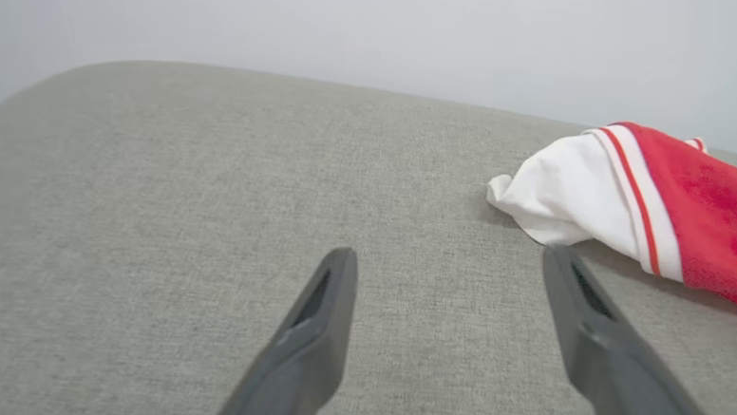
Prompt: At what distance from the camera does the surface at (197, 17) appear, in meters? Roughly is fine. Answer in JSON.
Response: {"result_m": 0.51}

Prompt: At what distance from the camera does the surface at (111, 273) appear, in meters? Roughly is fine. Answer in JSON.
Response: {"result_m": 0.24}

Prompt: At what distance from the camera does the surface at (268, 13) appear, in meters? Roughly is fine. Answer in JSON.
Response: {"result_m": 0.50}

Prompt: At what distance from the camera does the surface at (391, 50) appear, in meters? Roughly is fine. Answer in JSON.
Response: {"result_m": 0.51}

